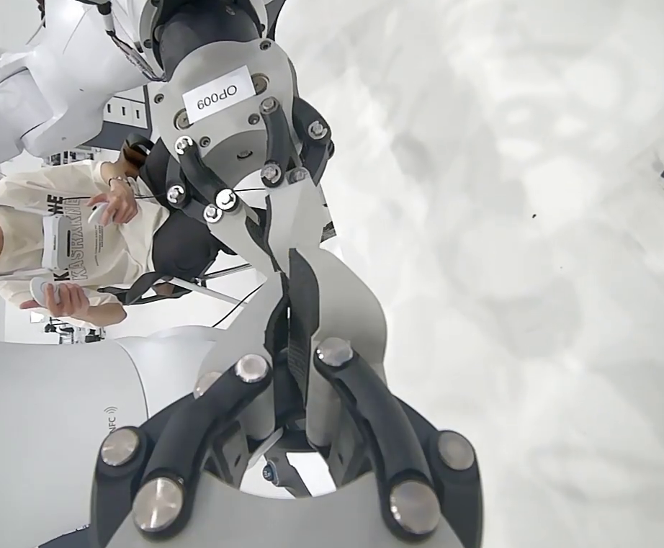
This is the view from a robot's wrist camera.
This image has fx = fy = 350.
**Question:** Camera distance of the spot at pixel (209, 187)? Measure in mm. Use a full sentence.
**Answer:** The range from the camera to the spot at pixel (209, 187) is 148 millimetres.

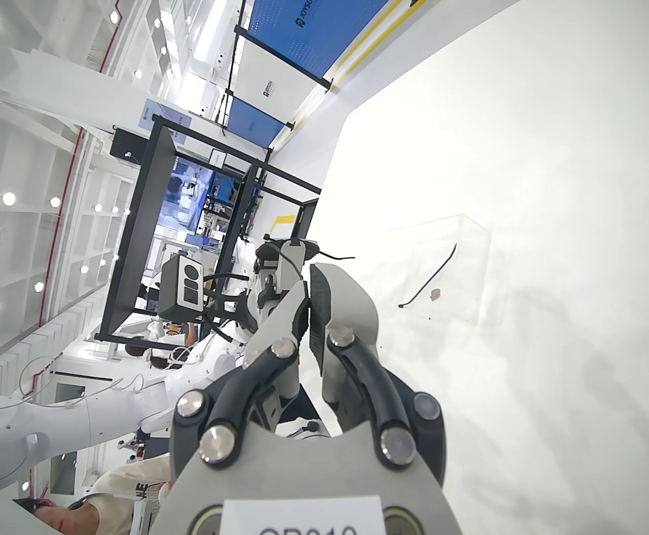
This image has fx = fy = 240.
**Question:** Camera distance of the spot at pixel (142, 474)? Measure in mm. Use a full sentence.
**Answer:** The range from the camera to the spot at pixel (142, 474) is 723 millimetres.

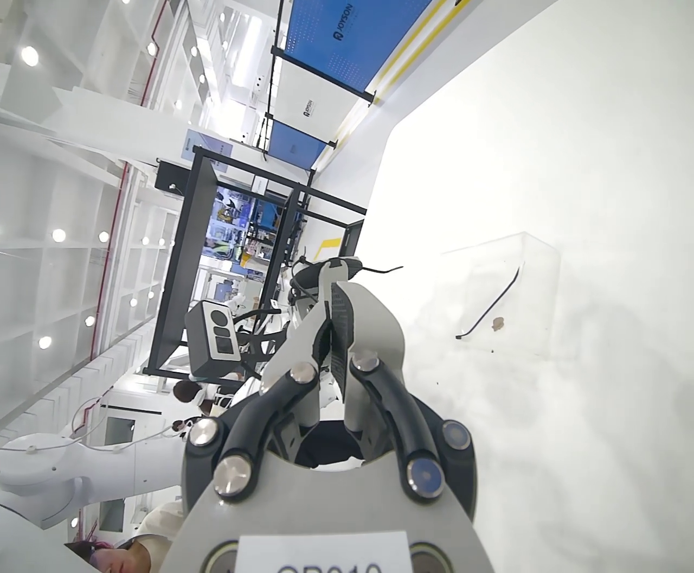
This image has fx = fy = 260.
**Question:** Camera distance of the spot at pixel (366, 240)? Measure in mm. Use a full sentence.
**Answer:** The range from the camera to the spot at pixel (366, 240) is 582 millimetres.

